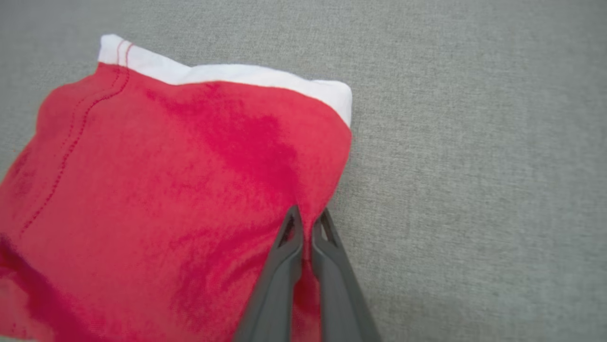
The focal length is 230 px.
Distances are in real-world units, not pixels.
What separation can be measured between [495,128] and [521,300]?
0.295 feet

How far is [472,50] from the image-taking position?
14.8 cm

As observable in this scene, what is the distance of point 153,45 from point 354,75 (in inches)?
6.46

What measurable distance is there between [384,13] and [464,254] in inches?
6.79

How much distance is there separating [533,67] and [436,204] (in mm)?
115

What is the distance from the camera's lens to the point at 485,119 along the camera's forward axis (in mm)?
131

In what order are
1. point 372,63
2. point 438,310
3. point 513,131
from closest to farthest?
point 438,310, point 513,131, point 372,63

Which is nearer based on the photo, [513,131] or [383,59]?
[513,131]

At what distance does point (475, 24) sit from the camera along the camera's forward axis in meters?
0.157

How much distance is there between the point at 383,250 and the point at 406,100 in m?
0.090

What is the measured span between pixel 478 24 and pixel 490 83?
53mm

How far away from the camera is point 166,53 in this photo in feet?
0.590

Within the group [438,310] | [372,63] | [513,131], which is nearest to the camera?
[438,310]

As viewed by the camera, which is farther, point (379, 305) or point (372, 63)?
point (372, 63)

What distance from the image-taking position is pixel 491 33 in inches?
5.98

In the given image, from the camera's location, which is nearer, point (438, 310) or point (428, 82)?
point (438, 310)

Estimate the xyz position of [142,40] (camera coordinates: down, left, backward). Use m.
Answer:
(-0.125, 0.135, -0.190)

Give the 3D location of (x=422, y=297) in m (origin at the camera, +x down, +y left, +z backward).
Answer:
(0.050, -0.056, -0.109)

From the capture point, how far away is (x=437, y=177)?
124mm

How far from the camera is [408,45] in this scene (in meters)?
0.155

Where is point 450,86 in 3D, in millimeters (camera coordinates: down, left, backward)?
(-63, -90, -141)

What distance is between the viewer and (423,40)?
15.6 centimetres

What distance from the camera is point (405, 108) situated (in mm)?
139
